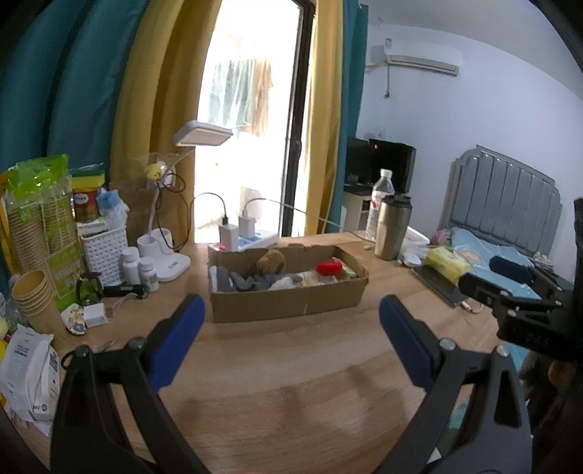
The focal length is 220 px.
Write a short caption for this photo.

A robot's dark gripper reaches over a cluttered table in front of a bright, curtained window.

Ranking point (183, 407) and the low cardboard box near (292, 305) by distance from the camera, which comes out farther?

Farther: the low cardboard box near (292, 305)

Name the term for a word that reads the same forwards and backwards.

A word that reads the same in both directions is called a palindrome.

What distance separates the white basket near (104, 251) from the brown plush bear near (270, 259)?

I get 12.5 inches.

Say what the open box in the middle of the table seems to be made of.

It seems to be made of brown cardboard.

Estimate how far from the lens the brown plush bear near (270, 259) is.

Approximately 15.2 inches.

Quick one: depth of the wooden table near (292, 364)?

I'd say 10.4 inches.

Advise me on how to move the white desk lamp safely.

Unplug it if it's plugged in, then lift it by its base while steadying the arm, keeping any cables clear.

